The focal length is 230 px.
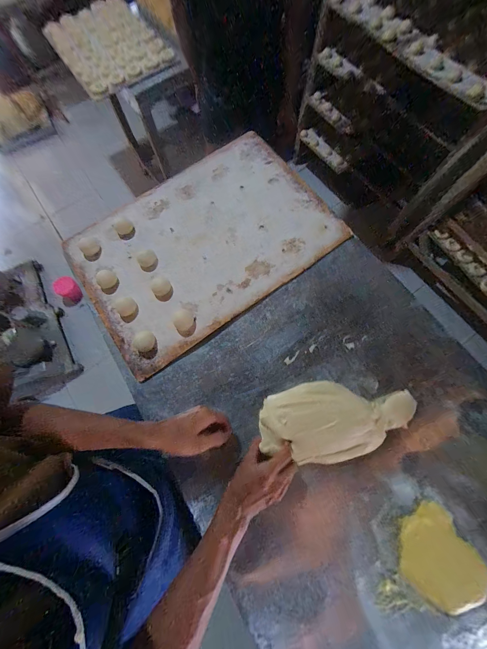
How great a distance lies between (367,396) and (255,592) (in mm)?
391

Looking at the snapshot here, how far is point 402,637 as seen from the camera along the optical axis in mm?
370

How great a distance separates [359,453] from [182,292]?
48.4 centimetres

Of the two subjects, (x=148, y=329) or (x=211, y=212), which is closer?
(x=148, y=329)

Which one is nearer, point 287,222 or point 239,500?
point 239,500

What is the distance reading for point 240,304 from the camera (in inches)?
21.06

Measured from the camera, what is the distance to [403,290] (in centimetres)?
53.8

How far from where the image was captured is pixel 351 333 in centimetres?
51.6

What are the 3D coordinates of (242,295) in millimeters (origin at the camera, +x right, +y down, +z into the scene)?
(-1, -67, 538)

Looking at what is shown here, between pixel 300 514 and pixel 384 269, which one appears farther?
pixel 384 269

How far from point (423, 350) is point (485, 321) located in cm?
18.7

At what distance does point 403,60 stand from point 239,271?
460 mm

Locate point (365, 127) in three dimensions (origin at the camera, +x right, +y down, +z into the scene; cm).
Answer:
(25.8, -41.9, 49.9)

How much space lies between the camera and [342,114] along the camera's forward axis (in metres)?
0.49

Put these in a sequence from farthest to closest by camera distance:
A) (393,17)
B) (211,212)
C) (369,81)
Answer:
(211,212) > (369,81) > (393,17)

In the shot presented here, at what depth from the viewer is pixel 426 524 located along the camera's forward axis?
408 millimetres

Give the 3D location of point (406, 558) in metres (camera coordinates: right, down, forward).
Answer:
(0.277, 0.398, 0.399)

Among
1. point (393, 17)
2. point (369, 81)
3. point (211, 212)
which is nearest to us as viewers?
point (393, 17)

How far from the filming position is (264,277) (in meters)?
0.55

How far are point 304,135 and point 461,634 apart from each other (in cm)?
99.9

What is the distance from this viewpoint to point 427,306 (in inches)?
20.69

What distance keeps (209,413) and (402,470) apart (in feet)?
1.23

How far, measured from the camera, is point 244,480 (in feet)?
1.29
